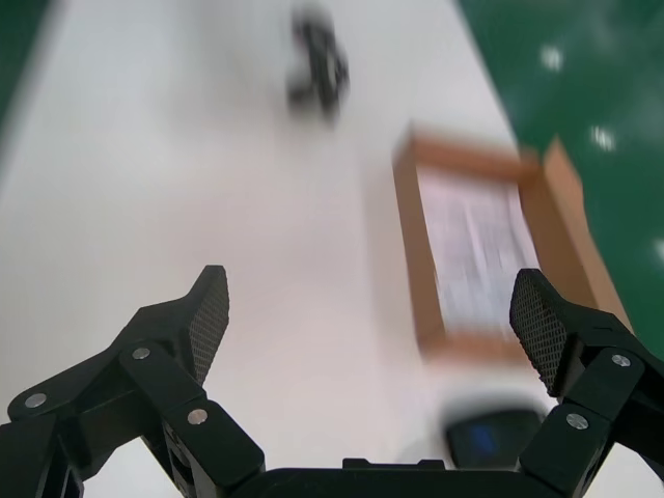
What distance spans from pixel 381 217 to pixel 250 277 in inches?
6.44

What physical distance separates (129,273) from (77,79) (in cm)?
25.9

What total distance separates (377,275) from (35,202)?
1.085ft

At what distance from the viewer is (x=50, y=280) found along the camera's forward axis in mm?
390

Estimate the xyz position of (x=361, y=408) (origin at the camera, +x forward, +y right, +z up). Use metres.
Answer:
(0.389, 0.026, -0.138)

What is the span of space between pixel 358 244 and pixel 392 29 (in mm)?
415

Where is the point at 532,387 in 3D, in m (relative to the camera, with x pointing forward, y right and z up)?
(0.432, 0.196, -0.135)

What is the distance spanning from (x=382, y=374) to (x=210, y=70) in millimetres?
420

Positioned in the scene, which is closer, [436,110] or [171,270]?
[171,270]

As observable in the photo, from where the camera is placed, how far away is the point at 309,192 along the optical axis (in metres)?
0.500

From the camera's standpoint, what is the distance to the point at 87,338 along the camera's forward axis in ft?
1.219

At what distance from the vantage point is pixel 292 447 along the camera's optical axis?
361 millimetres

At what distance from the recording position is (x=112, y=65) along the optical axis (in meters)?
0.533

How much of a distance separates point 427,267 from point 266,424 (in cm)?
20.7

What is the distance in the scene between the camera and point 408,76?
654mm

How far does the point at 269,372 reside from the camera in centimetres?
38.9

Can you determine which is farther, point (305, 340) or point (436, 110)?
point (436, 110)

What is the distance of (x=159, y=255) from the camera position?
0.422 meters

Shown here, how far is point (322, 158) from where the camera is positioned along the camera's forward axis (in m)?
0.533

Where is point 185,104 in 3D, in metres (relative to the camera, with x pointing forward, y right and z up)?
(0.528, -0.169, 0.167)
